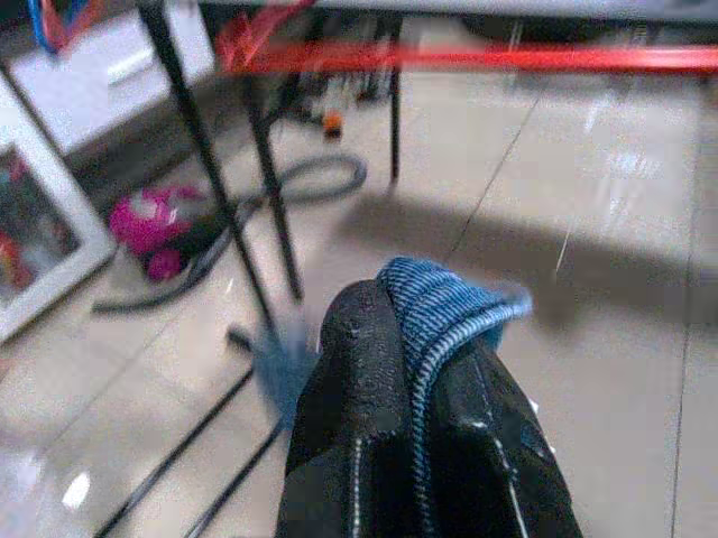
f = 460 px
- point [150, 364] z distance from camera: 1.029m
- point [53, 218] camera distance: 1.075m
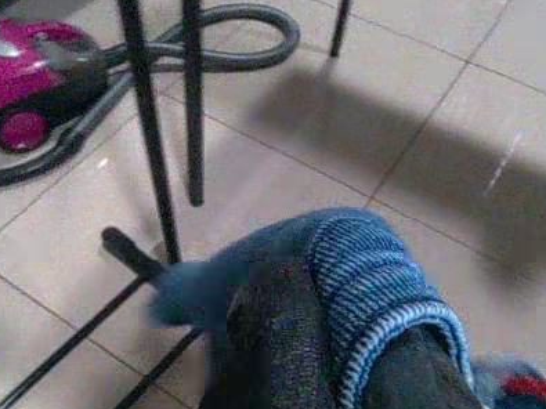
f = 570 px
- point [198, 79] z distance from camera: 0.852m
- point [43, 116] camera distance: 1.096m
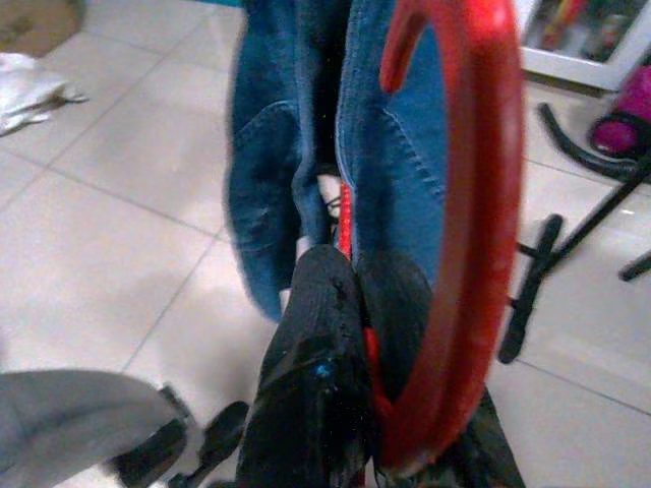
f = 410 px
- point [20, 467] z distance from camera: 0.308m
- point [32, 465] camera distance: 0.316m
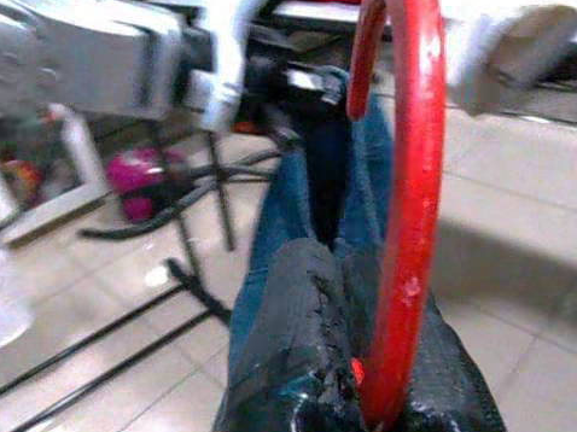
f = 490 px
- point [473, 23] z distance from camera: 0.568m
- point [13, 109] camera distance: 0.255m
